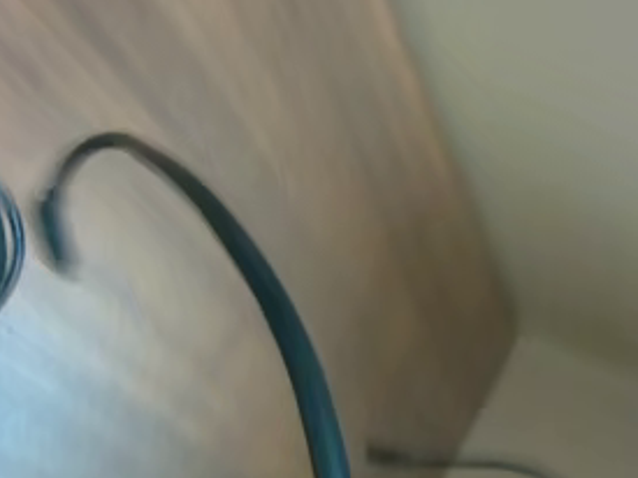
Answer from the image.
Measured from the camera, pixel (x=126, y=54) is 0.459m away.
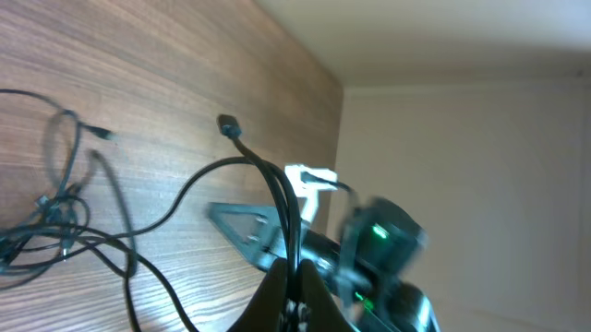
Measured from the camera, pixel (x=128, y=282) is 0.427m away.
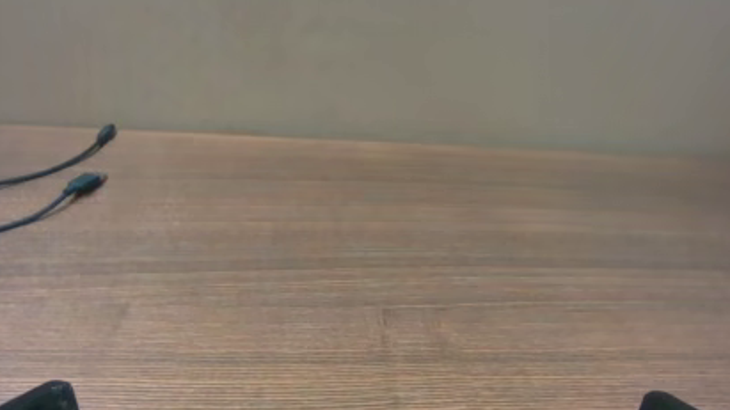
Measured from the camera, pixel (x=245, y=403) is 0.306m away.
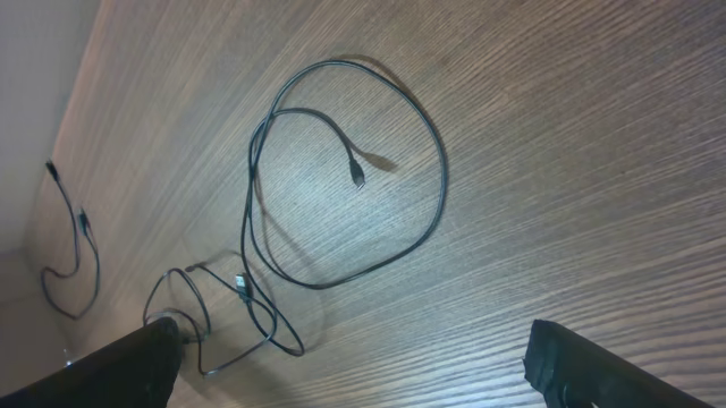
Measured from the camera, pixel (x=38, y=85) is 0.501m away.
